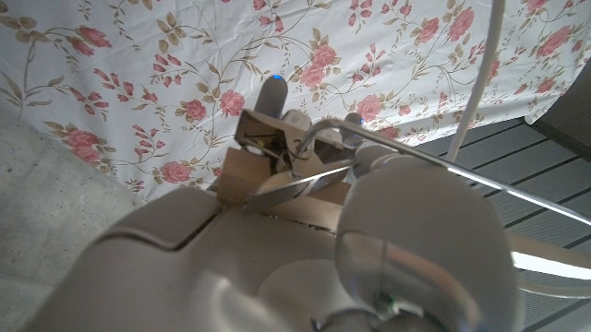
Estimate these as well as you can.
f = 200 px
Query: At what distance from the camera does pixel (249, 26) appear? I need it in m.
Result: 0.398 m.
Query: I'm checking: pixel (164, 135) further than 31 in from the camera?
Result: No.
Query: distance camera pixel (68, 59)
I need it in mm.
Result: 354 mm.
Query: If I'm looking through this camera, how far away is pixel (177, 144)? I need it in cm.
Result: 51.2 cm.
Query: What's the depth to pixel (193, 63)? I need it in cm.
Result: 41.2 cm.
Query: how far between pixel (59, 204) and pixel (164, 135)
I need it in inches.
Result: 13.4 in.
